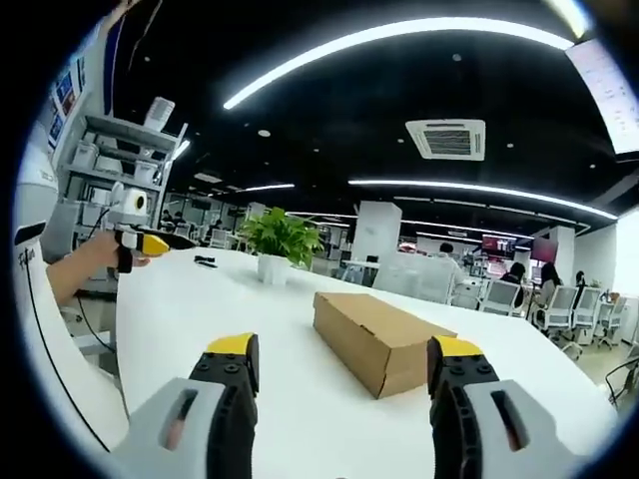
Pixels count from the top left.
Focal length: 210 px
Estimate the camera's range to pixel (x=372, y=123). Measure in feet. Just the number.

8.1

How much distance separates the camera from pixel (x=223, y=202) in feet? Just the number.

16.6

what is distance of pixel (x=329, y=202) to the camera
Measure in feet. Just the number.

17.2

which of pixel (x=275, y=272) and pixel (x=357, y=149) does the camera see from farther away

pixel (x=357, y=149)

